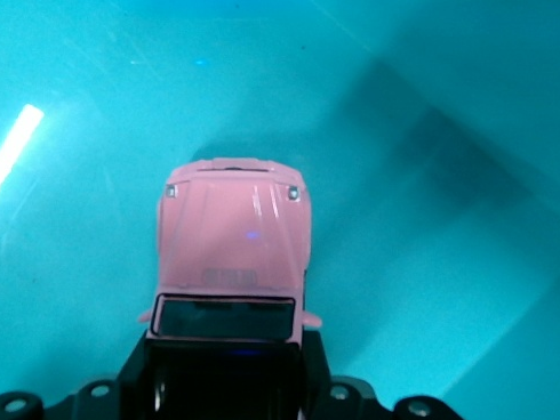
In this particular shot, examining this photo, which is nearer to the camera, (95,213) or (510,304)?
(95,213)

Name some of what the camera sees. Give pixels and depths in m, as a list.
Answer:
- jeep (232, 243): 0.145 m

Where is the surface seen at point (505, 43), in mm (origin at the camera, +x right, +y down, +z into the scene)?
(57, -42, 112)

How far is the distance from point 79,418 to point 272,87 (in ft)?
0.40

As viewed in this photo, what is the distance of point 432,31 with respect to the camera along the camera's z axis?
0.420ft

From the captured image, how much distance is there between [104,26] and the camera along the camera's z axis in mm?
148

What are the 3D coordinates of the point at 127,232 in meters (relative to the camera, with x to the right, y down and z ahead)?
(-0.061, 0.009, 0.176)

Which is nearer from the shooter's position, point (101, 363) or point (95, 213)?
point (95, 213)

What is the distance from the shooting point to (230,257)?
14.5cm

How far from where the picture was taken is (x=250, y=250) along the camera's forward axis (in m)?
0.15

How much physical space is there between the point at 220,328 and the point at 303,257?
0.122ft

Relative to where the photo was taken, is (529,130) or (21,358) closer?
(529,130)

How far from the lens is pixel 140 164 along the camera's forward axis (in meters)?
0.17

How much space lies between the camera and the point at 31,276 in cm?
17.6

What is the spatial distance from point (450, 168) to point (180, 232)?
0.378 ft

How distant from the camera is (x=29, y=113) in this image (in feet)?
0.51

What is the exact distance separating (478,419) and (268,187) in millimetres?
152

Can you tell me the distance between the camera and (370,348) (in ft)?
0.70
